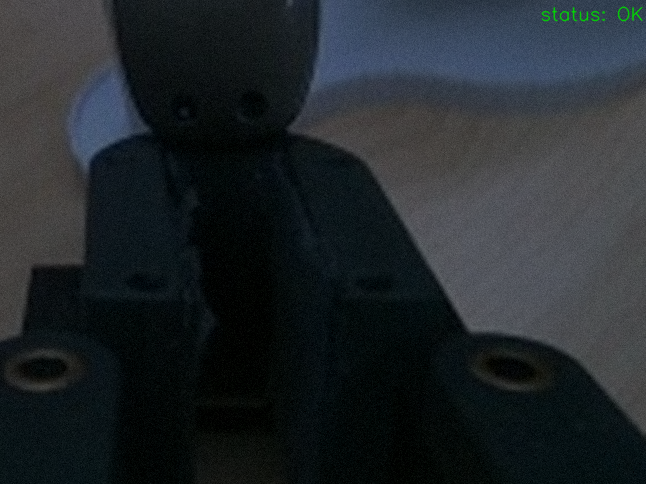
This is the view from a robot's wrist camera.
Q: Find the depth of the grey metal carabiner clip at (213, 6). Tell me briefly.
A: Roughly 11.4 cm.
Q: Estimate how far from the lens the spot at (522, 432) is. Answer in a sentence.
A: Its depth is about 7.1 cm.
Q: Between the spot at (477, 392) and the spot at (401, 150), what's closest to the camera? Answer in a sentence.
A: The nearer one is the spot at (477, 392).
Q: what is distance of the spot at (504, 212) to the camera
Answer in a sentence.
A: It's about 30.3 cm away.
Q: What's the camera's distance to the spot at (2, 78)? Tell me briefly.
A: Depth: 31.3 cm.
